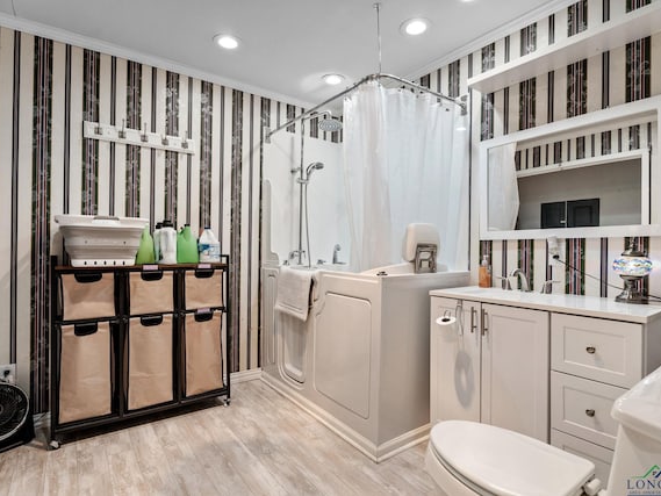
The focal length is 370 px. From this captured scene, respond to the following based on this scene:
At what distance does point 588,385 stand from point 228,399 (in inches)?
85.5

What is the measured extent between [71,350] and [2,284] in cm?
65

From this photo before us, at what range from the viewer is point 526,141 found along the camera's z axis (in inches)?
84.9

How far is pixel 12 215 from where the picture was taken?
2266mm

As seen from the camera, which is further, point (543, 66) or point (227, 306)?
point (227, 306)

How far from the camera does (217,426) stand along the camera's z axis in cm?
232

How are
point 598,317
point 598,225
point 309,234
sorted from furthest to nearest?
point 309,234 > point 598,225 > point 598,317

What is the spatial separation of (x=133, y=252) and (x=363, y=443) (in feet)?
5.72

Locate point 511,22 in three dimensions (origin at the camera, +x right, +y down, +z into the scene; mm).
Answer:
(1080, -1342, 2191)

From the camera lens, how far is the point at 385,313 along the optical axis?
197 cm

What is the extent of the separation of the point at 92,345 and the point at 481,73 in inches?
112

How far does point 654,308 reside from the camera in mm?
1509

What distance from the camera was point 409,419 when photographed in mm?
2097

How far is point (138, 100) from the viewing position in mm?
2660

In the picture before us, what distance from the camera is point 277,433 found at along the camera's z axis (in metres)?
2.23

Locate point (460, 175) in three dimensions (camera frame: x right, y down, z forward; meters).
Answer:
(0.88, -0.49, 2.49)

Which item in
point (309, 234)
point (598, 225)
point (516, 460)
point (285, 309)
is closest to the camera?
point (516, 460)

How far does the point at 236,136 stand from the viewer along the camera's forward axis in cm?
310

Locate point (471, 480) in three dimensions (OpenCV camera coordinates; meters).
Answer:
(0.41, 0.68, 1.07)

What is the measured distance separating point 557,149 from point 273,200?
2.09 metres

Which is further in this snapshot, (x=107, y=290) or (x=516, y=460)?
(x=107, y=290)

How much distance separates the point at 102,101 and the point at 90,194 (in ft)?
2.11
